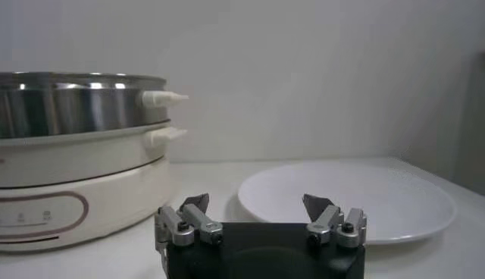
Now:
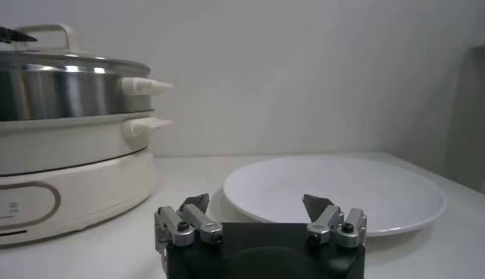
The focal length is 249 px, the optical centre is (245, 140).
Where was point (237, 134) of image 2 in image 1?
[248, 140]
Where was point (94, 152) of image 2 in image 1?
[116, 162]
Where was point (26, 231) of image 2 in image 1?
[58, 237]
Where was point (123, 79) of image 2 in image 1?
[144, 94]
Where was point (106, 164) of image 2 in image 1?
[127, 173]
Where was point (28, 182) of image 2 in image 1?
[58, 192]
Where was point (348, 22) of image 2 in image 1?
[357, 29]
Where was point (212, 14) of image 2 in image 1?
[223, 23]
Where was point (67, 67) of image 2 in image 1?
[92, 84]
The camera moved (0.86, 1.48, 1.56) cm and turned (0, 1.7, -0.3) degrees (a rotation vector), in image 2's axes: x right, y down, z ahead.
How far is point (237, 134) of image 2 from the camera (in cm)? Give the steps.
In image 1: (248, 140)
Lens distortion: small
Without the rotation = (248, 140) rotated by (0, -1.7, 0.3) degrees = (241, 140)
Shift in y = 140 - 134 = 6 px, too small to triangulate
Depth ~ 67.3 cm
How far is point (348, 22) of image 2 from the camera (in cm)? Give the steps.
In image 1: (357, 29)
Lens distortion: small
Without the rotation = (357, 29) rotated by (0, -1.7, 0.3) degrees = (349, 31)
Shift in y = 31 - 22 = 9 px, too small to triangulate
Depth ~ 61.1 cm
